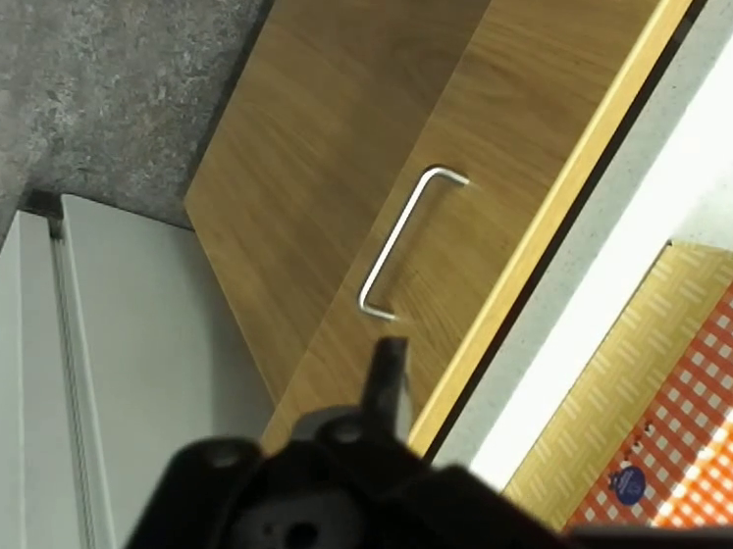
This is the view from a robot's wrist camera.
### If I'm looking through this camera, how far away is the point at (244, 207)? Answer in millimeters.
883

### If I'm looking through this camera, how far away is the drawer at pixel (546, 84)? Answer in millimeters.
415

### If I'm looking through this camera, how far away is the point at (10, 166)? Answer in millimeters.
1117

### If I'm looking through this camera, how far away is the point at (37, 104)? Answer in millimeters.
1093

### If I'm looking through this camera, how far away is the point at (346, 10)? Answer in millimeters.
790

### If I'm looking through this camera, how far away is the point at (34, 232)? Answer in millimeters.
1006

